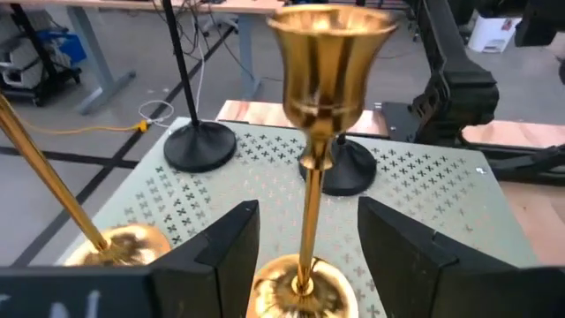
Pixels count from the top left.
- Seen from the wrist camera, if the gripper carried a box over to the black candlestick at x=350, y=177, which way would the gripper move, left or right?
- Right.
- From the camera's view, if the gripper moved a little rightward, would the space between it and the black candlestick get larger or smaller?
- Smaller.
